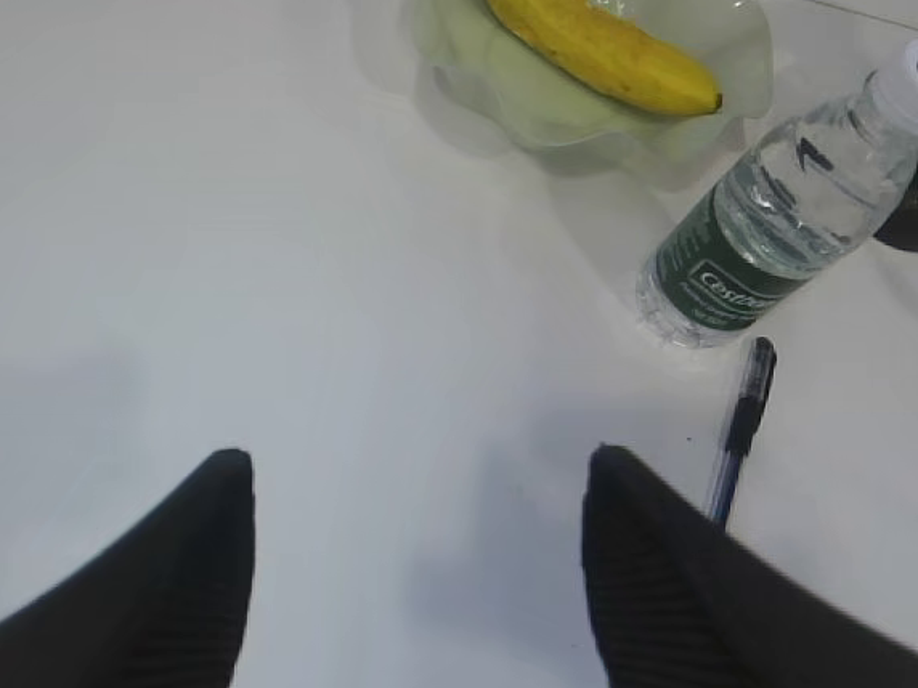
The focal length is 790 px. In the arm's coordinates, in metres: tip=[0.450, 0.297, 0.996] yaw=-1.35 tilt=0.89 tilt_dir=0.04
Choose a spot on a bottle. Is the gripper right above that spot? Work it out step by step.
Bottle: at (824, 178)
Spot straight below the gripper: (288, 644)
Offset right in the picture ≈ 0.178 m
Offset up in the picture ≈ 0.155 m
Picture right, in the arm's axes = (cos(yaw), sin(yaw)) = (cos(-1.35), sin(-1.35)) = (0.219, -0.976)
Picture up, in the arm's axes = (-sin(yaw), cos(yaw)) = (0.976, 0.219)
Move = offset right * picture right + offset up * picture up = 0.178 * (0.219, -0.976) + 0.155 * (0.976, 0.219) = (0.190, -0.140) m
New position = tip + move = (0.450, 0.297) + (0.190, -0.140) = (0.640, 0.157) m
Distance to move = sqrt(0.190^2 + (-0.140)^2) = 0.236 m
Lined up (within 0.02 m)? 0.236 >= 0.02, so no
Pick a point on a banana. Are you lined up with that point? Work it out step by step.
Banana: at (631, 66)
Spot straight below the gripper: (288, 644)
Offset right in the picture ≈ 0.166 m
Offset up in the picture ≈ 0.301 m
Picture right, in the arm's axes = (cos(yaw), sin(yaw)) = (cos(-1.35), sin(-1.35)) = (0.219, -0.976)
Picture up, in the arm's axes = (-sin(yaw), cos(yaw)) = (0.976, 0.219)
Move = offset right * picture right + offset up * picture up = 0.166 * (0.219, -0.976) + 0.301 * (0.976, 0.219) = (0.330, -0.096) m
New position = tip + move = (0.450, 0.297) + (0.330, -0.096) = (0.780, 0.201) m
Distance to move = sqrt(0.330^2 + (-0.096)^2) = 0.344 m
Lined up (within 0.02 m)? 0.344 >= 0.02, so no
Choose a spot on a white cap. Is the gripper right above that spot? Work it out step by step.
White cap: at (894, 85)
Spot straight below the gripper: (288, 644)
Offset right in the picture ≈ 0.176 m
Offset up in the picture ≈ 0.163 m
Picture right, in the arm's axes = (cos(yaw), sin(yaw)) = (cos(-1.35), sin(-1.35)) = (0.219, -0.976)
Picture up, in the arm's axes = (-sin(yaw), cos(yaw)) = (0.976, 0.219)
Move = offset right * picture right + offset up * picture up = 0.176 * (0.219, -0.976) + 0.163 * (0.976, 0.219) = (0.198, -0.136) m
New position = tip + move = (0.450, 0.297) + (0.198, -0.136) = (0.648, 0.161) m
Distance to move = sqrt(0.198^2 + (-0.136)^2) = 0.240 m
Lined up (within 0.02 m)? 0.240 >= 0.02, so no
